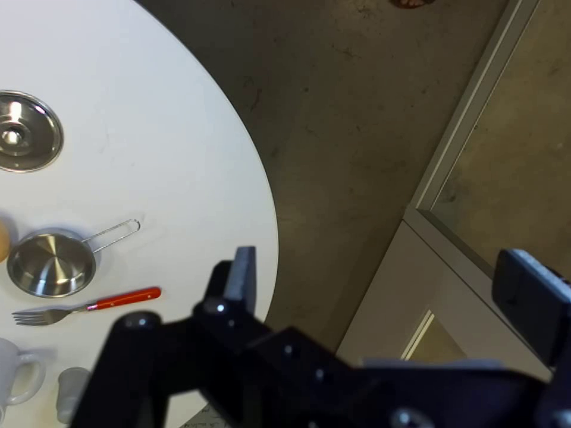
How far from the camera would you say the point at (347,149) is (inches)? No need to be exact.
52 in.
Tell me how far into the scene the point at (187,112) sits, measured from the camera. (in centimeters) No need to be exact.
50 cm.
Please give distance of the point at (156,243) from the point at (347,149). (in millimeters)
855 mm.
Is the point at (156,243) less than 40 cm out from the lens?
No.
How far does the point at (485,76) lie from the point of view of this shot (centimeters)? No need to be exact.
126 cm.
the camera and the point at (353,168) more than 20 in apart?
Yes.
